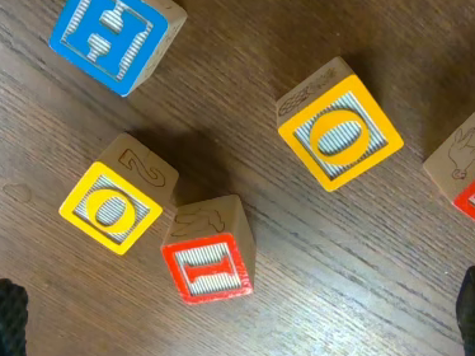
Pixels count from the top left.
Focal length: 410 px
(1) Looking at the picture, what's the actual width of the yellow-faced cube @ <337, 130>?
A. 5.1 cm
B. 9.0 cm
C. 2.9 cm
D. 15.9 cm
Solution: C
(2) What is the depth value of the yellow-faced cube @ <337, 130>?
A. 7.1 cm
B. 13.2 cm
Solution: B
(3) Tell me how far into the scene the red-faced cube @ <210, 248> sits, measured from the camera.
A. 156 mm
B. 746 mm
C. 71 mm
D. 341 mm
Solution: A
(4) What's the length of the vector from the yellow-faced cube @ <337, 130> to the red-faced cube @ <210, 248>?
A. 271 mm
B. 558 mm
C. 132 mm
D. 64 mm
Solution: D
